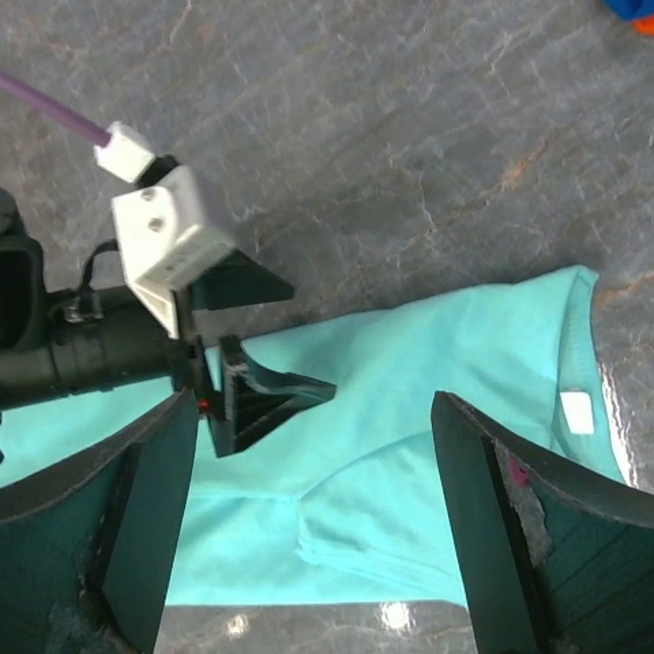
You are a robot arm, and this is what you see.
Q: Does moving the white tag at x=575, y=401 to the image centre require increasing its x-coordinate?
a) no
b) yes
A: a
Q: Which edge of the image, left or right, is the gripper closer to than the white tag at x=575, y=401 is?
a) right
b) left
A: b
